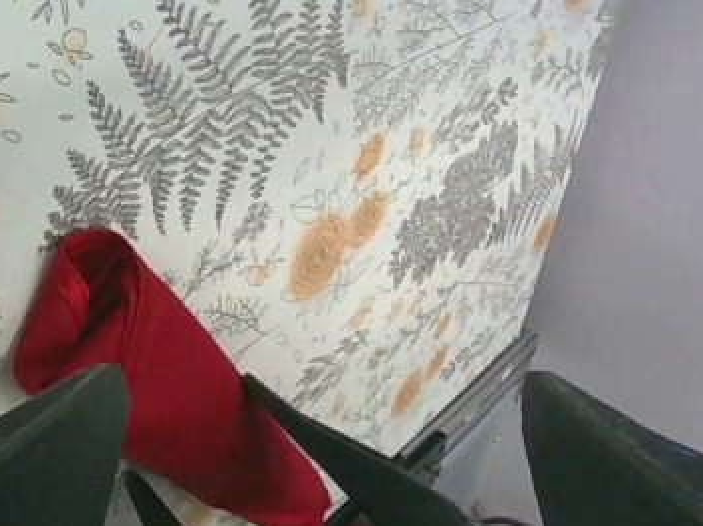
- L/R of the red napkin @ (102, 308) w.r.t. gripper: left
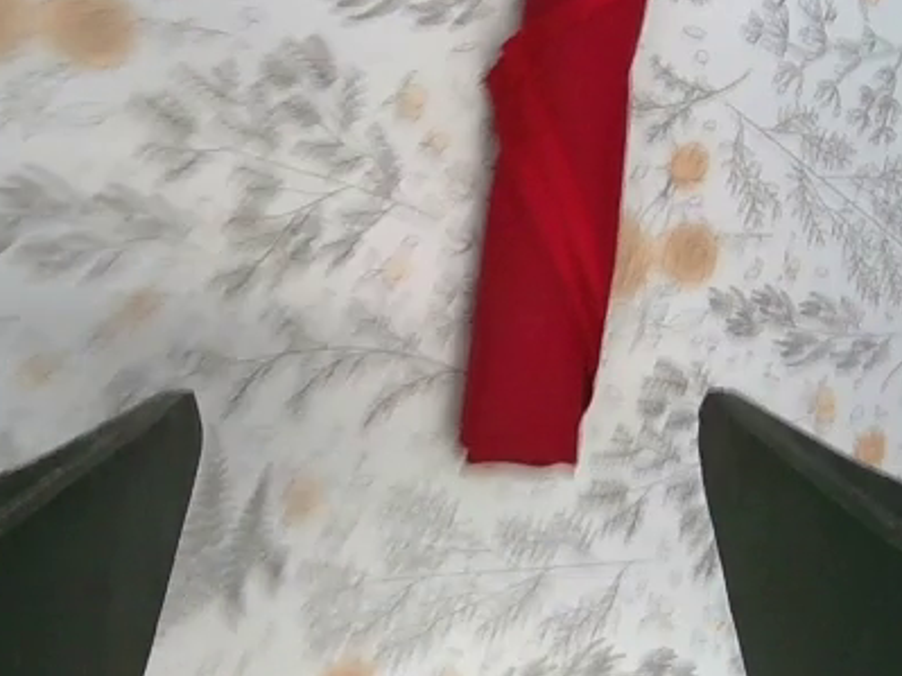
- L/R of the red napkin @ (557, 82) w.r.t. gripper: right
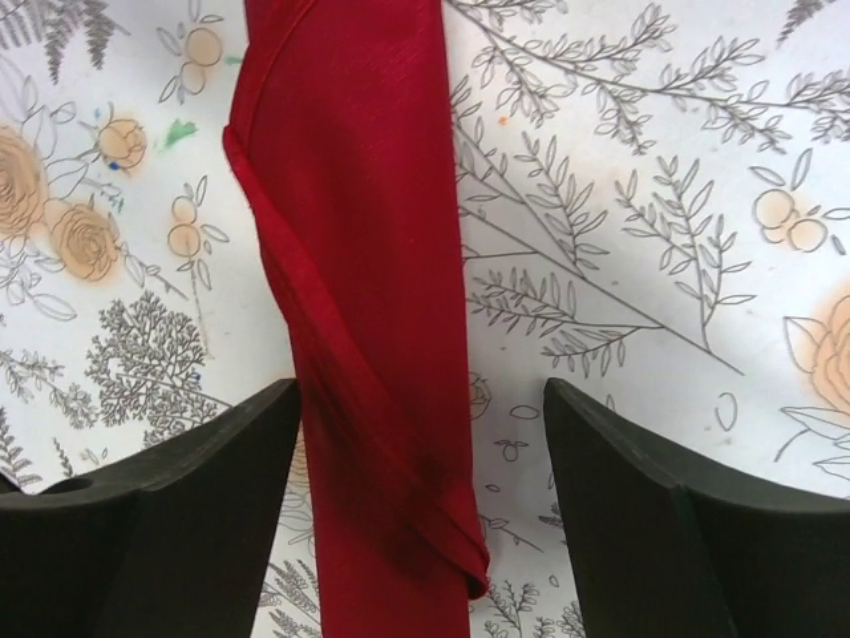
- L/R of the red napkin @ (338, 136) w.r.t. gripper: left
